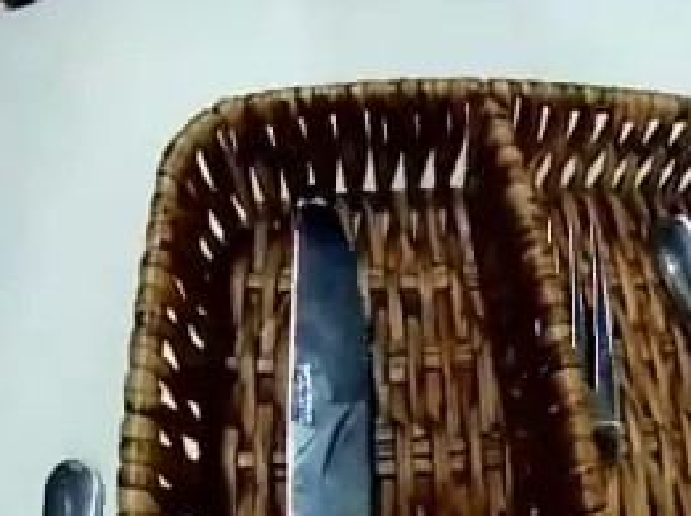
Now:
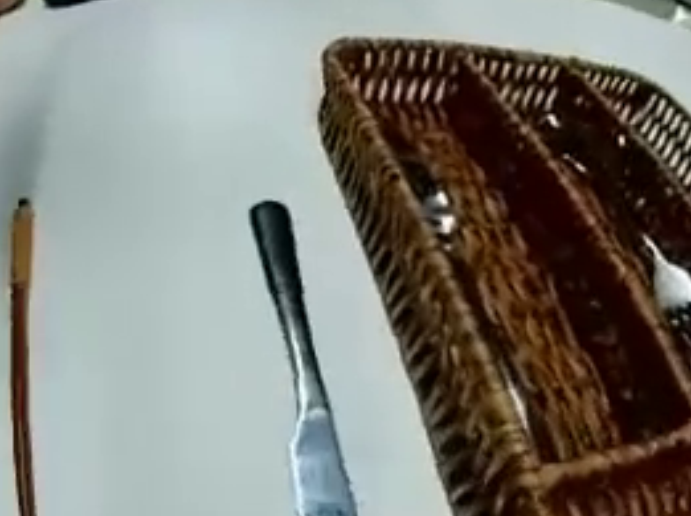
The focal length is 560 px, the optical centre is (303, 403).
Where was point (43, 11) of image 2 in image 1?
[2, 15]
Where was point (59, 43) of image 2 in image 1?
out of view
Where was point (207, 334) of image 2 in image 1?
out of view
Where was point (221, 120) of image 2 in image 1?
[102, 234]
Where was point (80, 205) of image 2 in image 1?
out of view
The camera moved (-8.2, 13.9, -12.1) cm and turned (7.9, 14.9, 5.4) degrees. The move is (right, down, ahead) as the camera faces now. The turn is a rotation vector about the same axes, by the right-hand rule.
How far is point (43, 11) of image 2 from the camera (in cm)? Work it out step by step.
Same point in image 1: (2, 15)
Lens distortion: too large to triangulate
Depth by eye ≈ 39.6 cm
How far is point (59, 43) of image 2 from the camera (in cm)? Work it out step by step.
Same point in image 1: out of view, so can't triangulate
Depth by eye ≈ 35.6 cm
